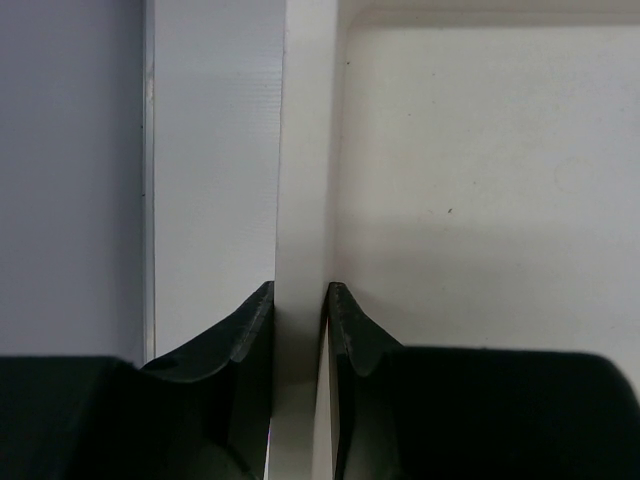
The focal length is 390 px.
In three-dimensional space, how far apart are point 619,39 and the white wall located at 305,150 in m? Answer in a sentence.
Measured in 3D, the distance from point 619,39 to the white wall located at 305,150 is 0.114 m.
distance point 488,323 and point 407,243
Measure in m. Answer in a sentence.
A string stretched from point 488,323 to point 407,243 would measure 0.044 m.
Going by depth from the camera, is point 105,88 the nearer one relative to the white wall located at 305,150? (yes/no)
no
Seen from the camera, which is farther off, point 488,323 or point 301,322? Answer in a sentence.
Of point 488,323 and point 301,322, the one sitting further away is point 488,323.
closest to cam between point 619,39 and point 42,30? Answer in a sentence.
Of point 619,39 and point 42,30, the one in front from the camera's view is point 619,39.
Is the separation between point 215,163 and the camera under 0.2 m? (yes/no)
no
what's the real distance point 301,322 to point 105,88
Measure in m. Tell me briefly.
Straight-line distance, point 301,322 to point 105,88: 0.358 m.
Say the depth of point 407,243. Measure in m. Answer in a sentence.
Point 407,243 sits 0.146 m from the camera.
